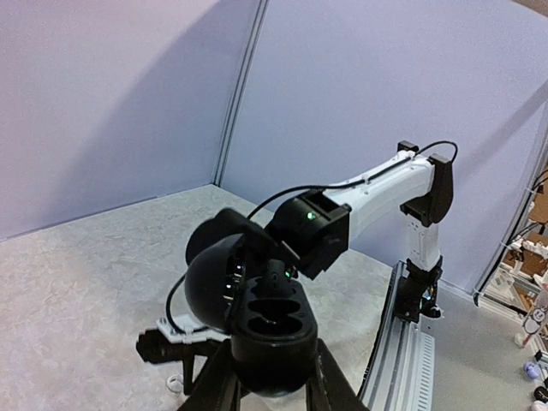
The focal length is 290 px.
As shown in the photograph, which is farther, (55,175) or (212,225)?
(55,175)

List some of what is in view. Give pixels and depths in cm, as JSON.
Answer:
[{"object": "case", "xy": [272, 329], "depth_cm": 7.2}]

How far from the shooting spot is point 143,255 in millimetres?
570

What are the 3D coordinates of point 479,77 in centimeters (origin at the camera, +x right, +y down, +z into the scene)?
(59.7, -35.6, 64.0)

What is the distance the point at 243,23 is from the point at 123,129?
0.557 m

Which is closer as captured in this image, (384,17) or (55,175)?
(55,175)

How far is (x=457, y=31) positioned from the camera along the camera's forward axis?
24.96 inches

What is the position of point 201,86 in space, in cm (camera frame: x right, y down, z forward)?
(-21.9, -35.9, 85.1)

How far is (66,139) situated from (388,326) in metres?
0.817

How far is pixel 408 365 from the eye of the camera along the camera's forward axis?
0.455 meters

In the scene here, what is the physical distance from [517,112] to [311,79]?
660mm

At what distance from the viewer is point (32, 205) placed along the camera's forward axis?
49.7cm

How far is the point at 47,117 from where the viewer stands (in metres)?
0.467

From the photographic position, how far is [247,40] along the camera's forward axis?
0.933 metres

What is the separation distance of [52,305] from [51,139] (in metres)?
0.348

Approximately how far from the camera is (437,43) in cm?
67.4

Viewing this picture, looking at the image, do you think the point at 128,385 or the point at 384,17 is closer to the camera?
the point at 128,385

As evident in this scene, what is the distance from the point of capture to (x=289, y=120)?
951mm
